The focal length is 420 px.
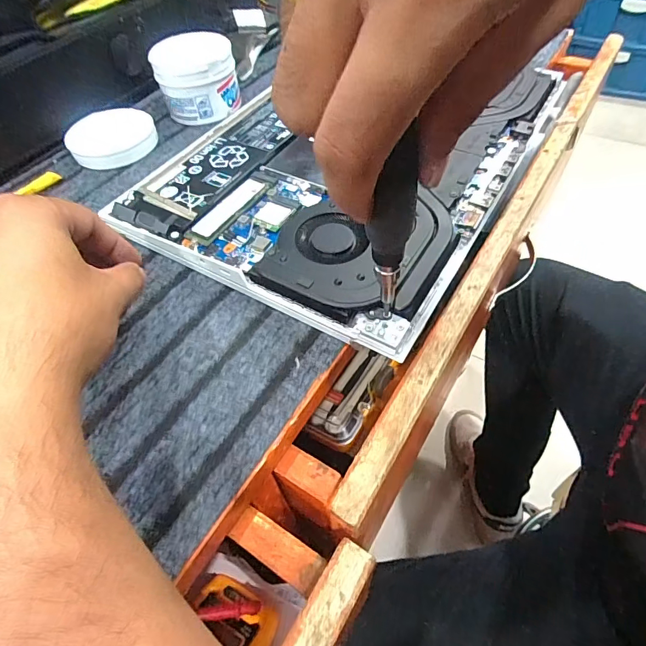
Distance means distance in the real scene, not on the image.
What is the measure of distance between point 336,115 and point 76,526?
0.447 feet

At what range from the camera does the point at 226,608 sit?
0.279 metres

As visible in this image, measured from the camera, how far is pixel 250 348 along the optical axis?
0.256 meters

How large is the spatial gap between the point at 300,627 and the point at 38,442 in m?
0.126

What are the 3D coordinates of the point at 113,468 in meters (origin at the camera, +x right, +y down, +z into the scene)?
(-0.107, 0.074, 0.217)

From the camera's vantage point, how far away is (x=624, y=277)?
1769mm

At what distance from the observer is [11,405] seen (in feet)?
0.422

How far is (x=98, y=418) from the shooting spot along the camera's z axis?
0.769 ft

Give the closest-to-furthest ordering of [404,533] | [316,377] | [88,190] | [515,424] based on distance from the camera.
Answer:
[316,377]
[88,190]
[515,424]
[404,533]

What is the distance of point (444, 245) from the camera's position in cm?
26.9

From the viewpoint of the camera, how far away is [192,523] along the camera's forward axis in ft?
0.651

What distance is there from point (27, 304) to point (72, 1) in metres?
0.445

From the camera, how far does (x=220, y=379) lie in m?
0.245

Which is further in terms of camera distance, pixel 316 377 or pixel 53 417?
pixel 316 377

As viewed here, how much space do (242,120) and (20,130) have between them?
7.98 inches

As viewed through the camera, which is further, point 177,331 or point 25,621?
point 177,331

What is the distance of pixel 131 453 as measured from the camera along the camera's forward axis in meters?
0.221

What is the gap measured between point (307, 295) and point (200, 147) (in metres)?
0.193

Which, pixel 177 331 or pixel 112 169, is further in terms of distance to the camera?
pixel 112 169

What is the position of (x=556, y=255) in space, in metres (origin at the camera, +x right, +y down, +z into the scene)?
(1.013, -0.291, 1.840)

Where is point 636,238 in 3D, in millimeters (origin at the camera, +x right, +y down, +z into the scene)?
(1292, -349, 1750)

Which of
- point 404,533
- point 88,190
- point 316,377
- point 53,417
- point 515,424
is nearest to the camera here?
point 53,417

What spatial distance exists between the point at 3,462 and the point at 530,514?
0.928 m
